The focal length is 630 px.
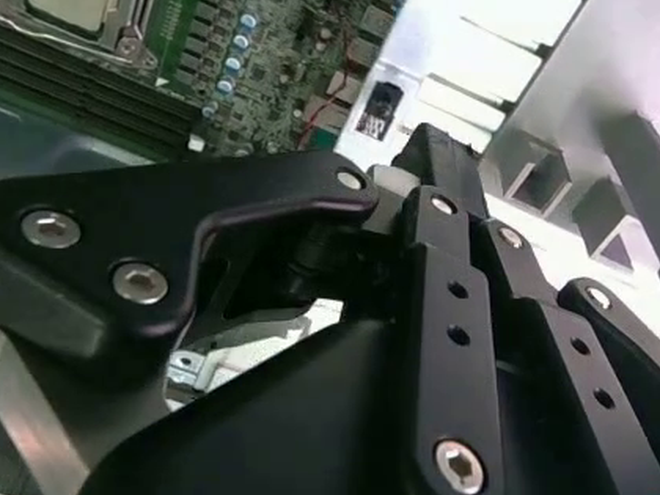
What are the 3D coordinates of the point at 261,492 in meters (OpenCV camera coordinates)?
(-0.007, 0.024, 0.064)

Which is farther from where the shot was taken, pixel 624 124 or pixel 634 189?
pixel 624 124

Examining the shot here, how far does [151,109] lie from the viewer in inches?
14.65

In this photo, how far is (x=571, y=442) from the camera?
80mm

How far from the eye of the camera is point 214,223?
0.09 meters

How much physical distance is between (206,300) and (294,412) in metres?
0.03

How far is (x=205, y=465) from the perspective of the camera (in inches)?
2.52

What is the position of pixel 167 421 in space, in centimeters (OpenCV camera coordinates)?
(-1.7, 1.8, 6.8)

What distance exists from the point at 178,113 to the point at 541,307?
1.020ft

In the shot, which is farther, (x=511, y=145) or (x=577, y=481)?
(x=511, y=145)

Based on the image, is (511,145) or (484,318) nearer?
(484,318)

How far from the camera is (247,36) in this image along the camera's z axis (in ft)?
1.09

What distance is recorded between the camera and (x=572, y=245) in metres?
0.42

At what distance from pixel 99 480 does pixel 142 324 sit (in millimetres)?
17

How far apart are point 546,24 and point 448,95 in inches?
2.71

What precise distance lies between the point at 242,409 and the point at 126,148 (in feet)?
1.15

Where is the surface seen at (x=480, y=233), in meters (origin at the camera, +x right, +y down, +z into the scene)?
(0.031, -0.003, 0.127)

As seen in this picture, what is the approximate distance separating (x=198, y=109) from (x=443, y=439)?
0.33m

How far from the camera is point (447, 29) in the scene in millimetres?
175

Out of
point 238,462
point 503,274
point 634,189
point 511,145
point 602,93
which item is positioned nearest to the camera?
point 238,462

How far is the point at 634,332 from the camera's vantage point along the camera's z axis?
112 mm

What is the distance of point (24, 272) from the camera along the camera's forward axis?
0.07 m

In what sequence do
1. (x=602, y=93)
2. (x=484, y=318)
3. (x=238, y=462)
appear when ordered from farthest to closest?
(x=602, y=93)
(x=484, y=318)
(x=238, y=462)
